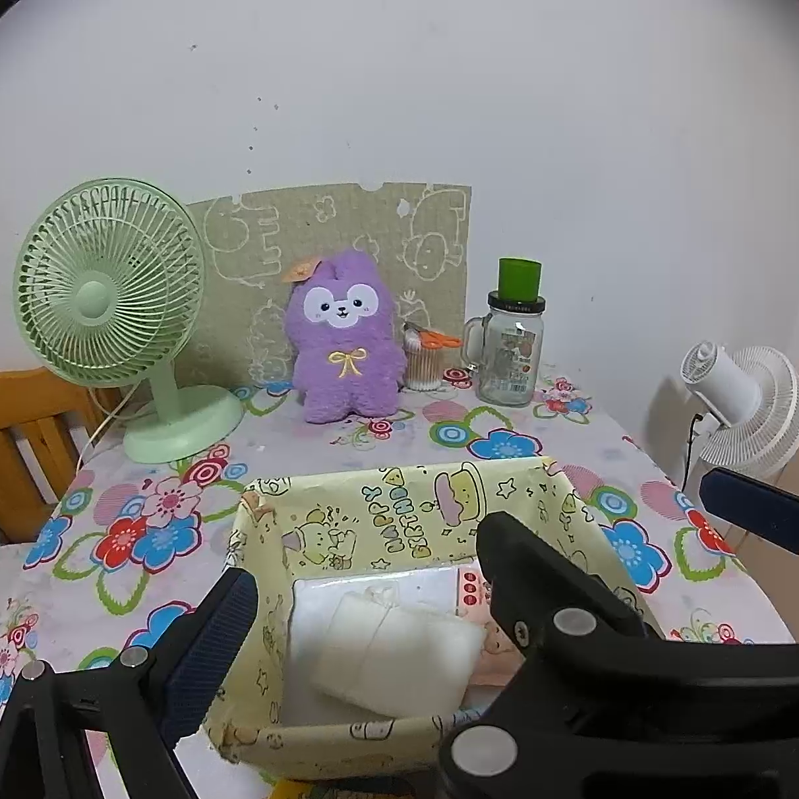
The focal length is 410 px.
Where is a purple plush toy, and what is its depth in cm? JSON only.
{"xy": [341, 313], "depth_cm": 45.4}
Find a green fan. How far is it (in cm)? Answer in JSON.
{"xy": [111, 265], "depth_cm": 25.2}
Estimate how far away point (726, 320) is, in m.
0.66
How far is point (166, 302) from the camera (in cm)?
30.4
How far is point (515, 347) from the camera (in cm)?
47.4
